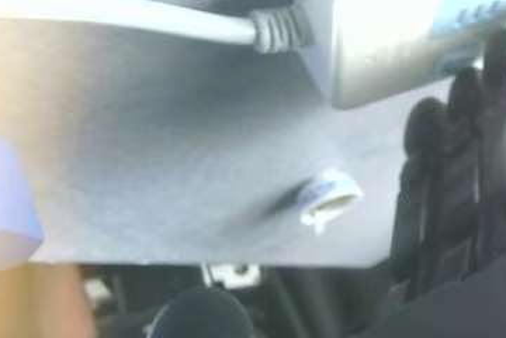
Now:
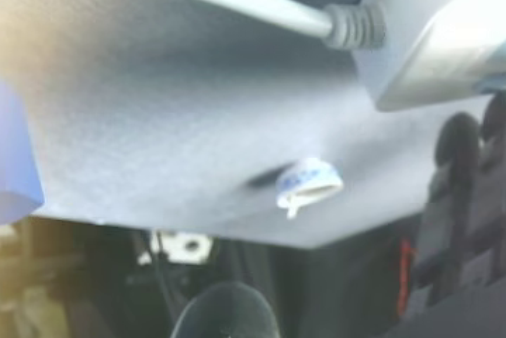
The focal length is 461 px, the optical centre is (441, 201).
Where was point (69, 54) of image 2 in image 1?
[44, 99]
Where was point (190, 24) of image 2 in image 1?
[144, 51]
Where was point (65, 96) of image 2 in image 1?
[58, 141]
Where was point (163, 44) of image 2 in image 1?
[127, 75]
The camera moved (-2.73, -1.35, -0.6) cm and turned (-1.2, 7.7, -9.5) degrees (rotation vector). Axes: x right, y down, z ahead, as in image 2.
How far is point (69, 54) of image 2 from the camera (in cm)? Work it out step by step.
In image 1: (44, 99)
Lens distortion: small
Without the rotation = (44, 99) rotated by (1.2, -7.7, 9.5) degrees = (-54, -5)
Shift in x = -54 - 69 = -123 px
Pixels from centre = -54 - 441 = -495 px
Depth = (focal length × move right - pixels from centre × move ahead) / shift = (461 × (-2.73) - (-495) × (-0.6)) / (-123) = (-1258.53 - 297) / (-123) = -1555.53 / (-123) = 12.6 cm
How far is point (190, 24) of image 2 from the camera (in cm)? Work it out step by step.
In image 1: (144, 51)
Lens distortion: small
Without the rotation = (144, 51) rotated by (1.2, -7.7, 9.5) degrees = (79, -33)
Shift in x = 79 - 190 = -111 px
Pixels from centre = 79 - 441 = -362 px
Depth = (focal length × move right - pixels from centre × move ahead) / shift = (461 × (-2.73) - (-362) × (-0.6)) / (-111) = (-1258.53 - 217.2) / (-111) = -1475.73 / (-111) = 13.3 cm
